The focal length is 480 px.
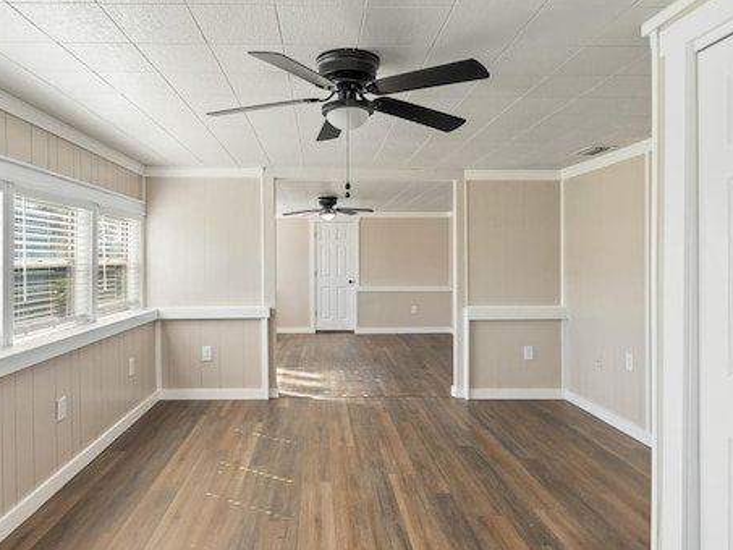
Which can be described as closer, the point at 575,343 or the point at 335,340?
the point at 575,343

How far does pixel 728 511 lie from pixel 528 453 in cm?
196

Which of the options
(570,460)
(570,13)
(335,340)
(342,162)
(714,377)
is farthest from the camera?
(335,340)

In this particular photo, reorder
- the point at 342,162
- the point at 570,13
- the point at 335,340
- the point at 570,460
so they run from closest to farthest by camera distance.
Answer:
the point at 570,13, the point at 570,460, the point at 342,162, the point at 335,340

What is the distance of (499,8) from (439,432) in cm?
299

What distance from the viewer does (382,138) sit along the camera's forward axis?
12.0 feet

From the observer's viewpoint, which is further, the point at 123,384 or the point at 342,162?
the point at 342,162

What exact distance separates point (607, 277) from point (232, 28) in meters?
3.66

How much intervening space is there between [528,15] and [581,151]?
8.27ft

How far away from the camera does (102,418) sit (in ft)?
10.8

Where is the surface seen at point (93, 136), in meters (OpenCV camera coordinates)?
(-1.99, -1.00, 3.35)

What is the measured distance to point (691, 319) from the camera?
1.70 meters

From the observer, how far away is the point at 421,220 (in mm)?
9235

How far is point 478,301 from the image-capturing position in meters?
4.93

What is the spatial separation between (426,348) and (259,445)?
4.62 meters

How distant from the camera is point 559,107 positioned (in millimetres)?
3073

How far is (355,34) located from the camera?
6.62 feet

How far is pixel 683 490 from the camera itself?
5.55 feet

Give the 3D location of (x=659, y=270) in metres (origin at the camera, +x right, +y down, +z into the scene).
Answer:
(1.05, -0.01, 1.86)

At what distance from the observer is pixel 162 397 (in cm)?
450

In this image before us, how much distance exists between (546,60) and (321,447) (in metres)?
2.74

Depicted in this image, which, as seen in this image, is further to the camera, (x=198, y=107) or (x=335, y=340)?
(x=335, y=340)

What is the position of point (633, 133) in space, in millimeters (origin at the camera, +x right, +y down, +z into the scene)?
(1860, -987, 3659)
